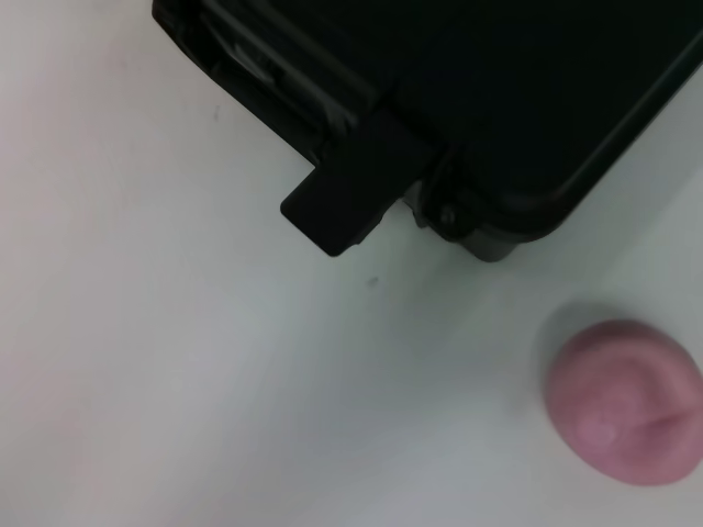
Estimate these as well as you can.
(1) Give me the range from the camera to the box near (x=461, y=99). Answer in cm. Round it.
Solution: 22 cm.
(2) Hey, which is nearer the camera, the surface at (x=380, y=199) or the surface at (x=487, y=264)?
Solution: The surface at (x=380, y=199).
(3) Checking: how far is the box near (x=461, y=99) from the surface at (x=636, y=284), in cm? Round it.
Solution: 15 cm.
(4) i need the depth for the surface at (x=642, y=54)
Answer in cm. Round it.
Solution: 22 cm.
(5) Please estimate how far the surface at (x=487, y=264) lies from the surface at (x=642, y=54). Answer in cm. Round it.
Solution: 12 cm.
